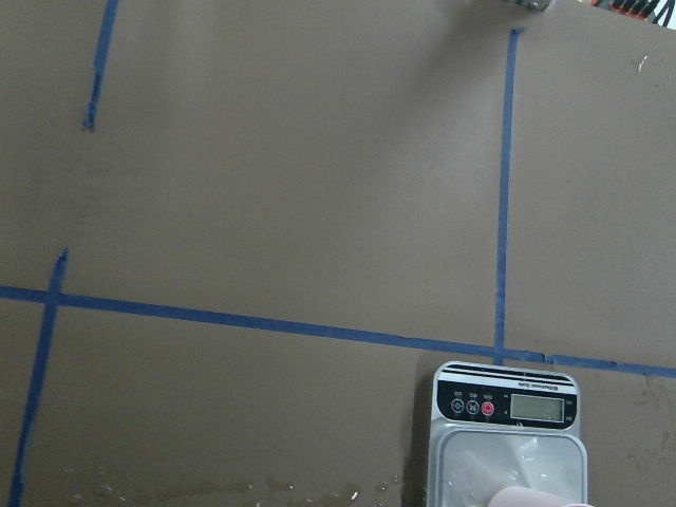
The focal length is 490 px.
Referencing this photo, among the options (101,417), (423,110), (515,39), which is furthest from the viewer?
(515,39)

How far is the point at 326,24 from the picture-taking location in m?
0.490

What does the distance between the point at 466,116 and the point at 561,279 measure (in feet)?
0.635

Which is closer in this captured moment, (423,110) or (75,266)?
(75,266)

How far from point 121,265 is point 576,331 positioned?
43.9cm

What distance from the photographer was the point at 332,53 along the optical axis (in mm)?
487

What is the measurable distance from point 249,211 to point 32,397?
232mm

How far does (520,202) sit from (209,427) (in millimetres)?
369

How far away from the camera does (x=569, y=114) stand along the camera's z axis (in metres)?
0.534

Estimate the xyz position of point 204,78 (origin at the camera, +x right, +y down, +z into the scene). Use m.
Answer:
(-0.125, -0.166, 0.458)

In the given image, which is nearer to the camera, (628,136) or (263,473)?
(263,473)

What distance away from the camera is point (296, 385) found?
43.5 cm

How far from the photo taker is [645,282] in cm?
52.4

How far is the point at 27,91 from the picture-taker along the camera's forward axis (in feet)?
1.392

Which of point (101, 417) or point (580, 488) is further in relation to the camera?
point (580, 488)

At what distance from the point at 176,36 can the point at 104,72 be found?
74 millimetres

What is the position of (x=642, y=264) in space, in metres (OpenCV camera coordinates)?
(0.327, 0.009, 0.527)

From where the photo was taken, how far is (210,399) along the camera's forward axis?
1.376ft

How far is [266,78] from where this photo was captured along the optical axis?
0.470 meters

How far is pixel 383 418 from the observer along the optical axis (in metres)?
0.447

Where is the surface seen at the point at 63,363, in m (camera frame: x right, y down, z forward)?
(-0.224, 0.088, 0.401)

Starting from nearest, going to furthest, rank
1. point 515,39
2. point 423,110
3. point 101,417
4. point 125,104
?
1. point 101,417
2. point 125,104
3. point 423,110
4. point 515,39

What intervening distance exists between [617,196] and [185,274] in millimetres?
455
